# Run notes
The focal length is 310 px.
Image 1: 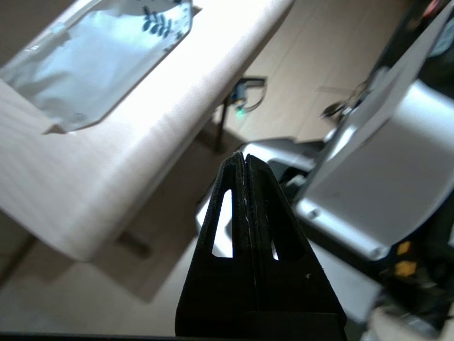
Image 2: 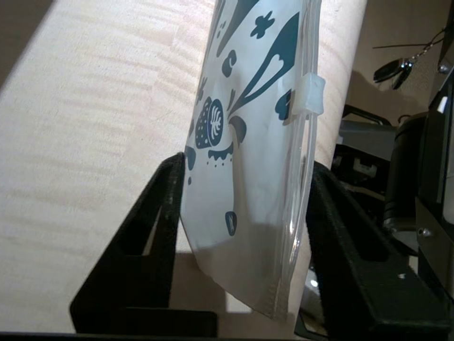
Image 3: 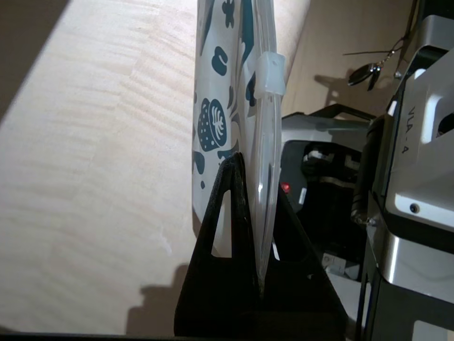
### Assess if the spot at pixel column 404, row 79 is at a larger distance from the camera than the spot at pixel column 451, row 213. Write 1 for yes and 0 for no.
1

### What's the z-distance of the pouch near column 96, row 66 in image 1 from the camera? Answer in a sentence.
The depth is 29.7 cm.

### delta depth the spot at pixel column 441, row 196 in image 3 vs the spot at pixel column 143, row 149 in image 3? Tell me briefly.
Approximately 8.6 cm.

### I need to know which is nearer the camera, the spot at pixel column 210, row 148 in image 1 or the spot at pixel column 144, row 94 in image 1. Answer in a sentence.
Pretty sure it's the spot at pixel column 144, row 94 in image 1.

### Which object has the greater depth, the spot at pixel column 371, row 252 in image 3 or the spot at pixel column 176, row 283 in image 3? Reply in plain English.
The spot at pixel column 371, row 252 in image 3, by depth.

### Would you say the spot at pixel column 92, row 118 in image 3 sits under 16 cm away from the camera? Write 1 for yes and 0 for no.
0

